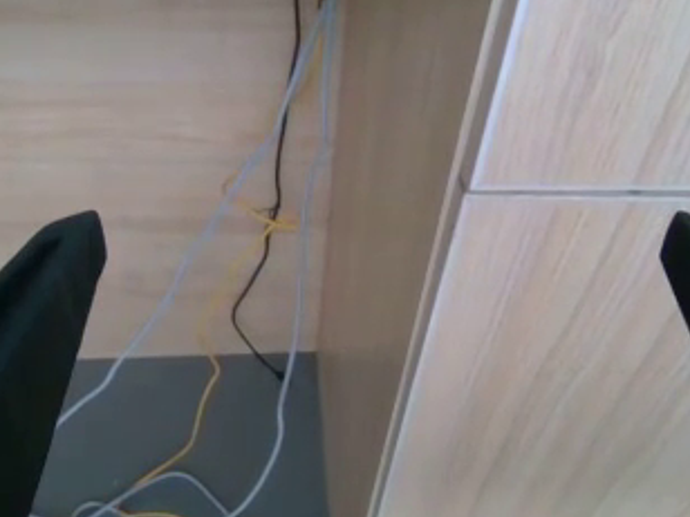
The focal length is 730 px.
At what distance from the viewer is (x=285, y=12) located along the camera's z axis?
0.79 meters

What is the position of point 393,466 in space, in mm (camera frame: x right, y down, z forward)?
(39, 175, 607)

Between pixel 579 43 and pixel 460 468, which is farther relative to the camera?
pixel 460 468

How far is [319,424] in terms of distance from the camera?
3.762 feet

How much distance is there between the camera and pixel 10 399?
3.60 inches

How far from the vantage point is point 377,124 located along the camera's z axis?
621 millimetres

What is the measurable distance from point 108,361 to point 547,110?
39.00 inches

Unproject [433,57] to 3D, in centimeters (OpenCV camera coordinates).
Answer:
(5.2, -11.9, 43.8)

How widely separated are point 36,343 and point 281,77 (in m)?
0.78

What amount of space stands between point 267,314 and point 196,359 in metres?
0.16

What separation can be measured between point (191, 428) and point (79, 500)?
0.618ft

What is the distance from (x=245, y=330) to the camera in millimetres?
1175

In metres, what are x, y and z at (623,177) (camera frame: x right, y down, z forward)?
(0.154, -0.044, 0.408)

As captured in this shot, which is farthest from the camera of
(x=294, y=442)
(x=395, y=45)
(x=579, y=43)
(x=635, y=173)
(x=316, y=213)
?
(x=294, y=442)

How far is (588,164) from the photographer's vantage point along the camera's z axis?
399 millimetres

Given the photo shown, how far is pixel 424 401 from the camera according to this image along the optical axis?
1.803ft

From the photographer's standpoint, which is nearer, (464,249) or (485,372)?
(464,249)

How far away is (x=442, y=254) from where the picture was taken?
0.45 meters

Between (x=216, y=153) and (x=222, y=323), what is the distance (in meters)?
0.35

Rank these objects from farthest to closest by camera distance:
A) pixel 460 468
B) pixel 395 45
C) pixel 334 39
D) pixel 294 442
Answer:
pixel 294 442 → pixel 334 39 → pixel 460 468 → pixel 395 45

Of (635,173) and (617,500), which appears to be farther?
(617,500)

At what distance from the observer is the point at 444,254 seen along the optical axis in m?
0.45

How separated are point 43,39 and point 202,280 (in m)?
0.42
